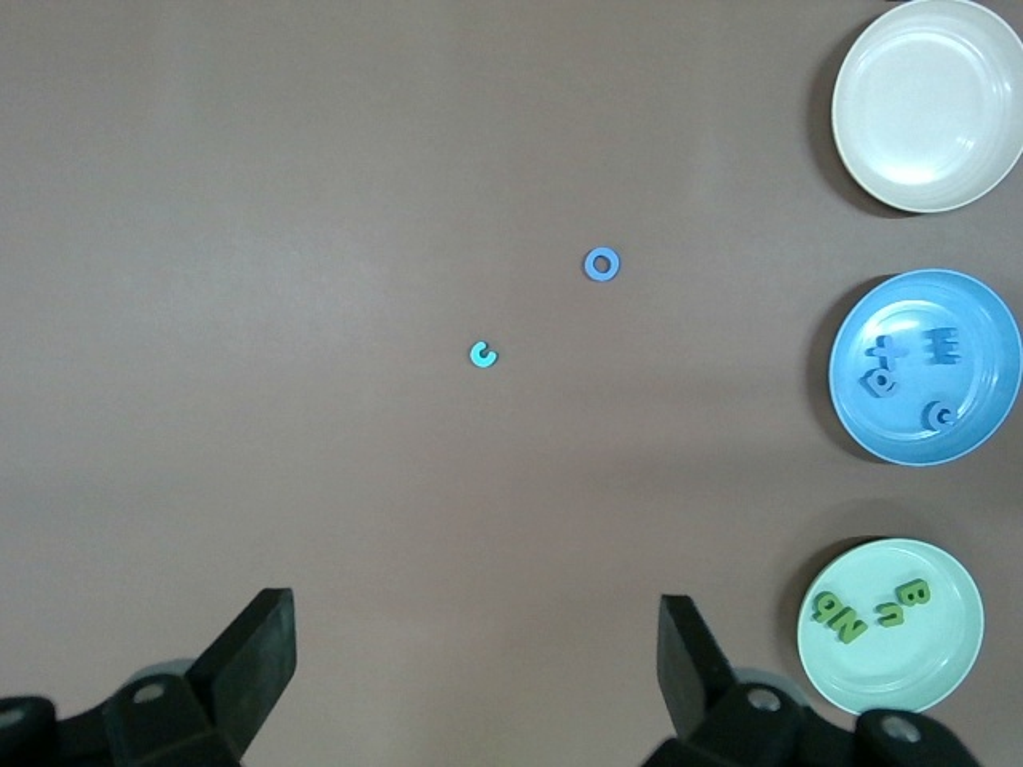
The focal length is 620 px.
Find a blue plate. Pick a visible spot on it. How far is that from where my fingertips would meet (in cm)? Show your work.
Where the fingertips would meet: at (477, 624), depth ~ 16.4 cm
Blue plate: at (924, 355), depth ~ 63.3 cm
Forward = object depth - fingertip depth = 63.3 - 16.4 = 46.9 cm
Right of the fingertips ~ 43.1 cm
Down from the fingertips ~ -9.8 cm
Total distance = sqrt(forward**2 + right**2 + down**2) = sqrt(46.9**2 + 43.1**2 + (-9.8)**2) = 64.4 cm
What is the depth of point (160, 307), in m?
0.613
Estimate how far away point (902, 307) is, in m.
0.627
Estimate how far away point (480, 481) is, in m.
0.641
